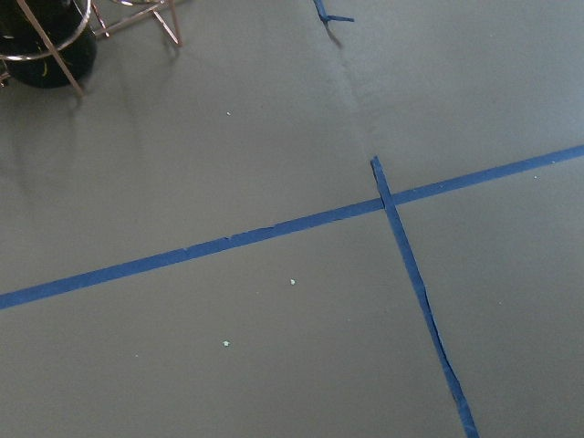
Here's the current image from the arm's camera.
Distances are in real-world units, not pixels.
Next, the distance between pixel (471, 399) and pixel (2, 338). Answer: About 0.334 metres
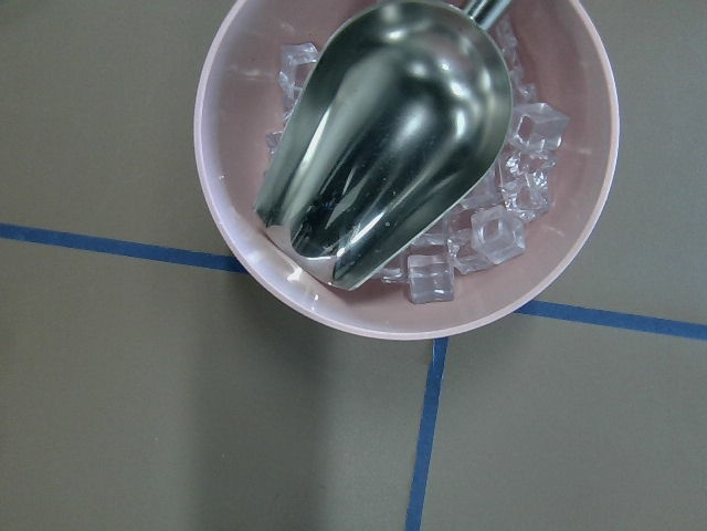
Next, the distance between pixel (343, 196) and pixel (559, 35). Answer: About 0.134 metres
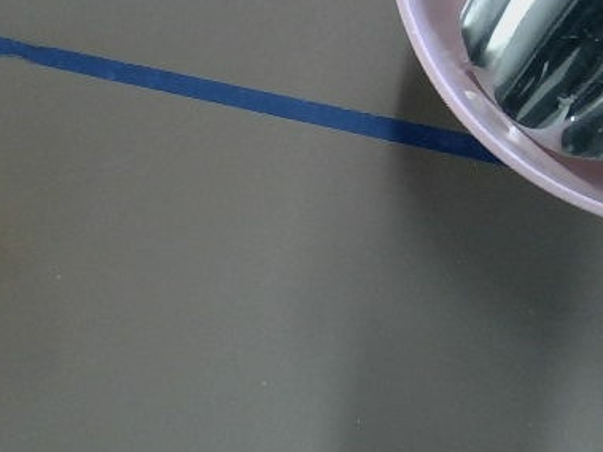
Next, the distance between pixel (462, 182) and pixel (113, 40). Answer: About 0.182 metres
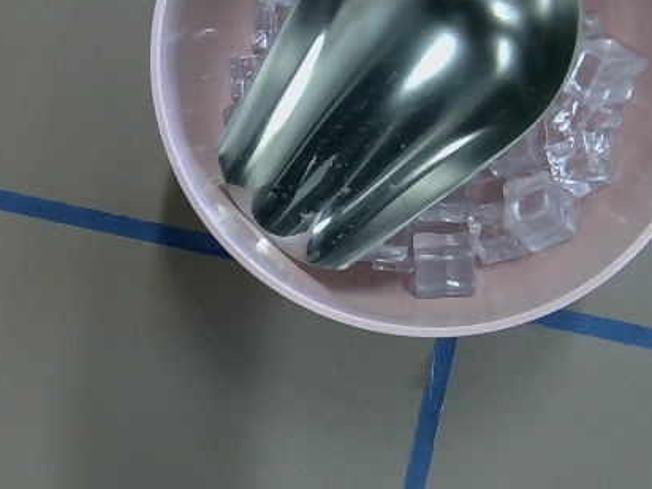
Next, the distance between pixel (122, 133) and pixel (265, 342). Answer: About 0.123 metres
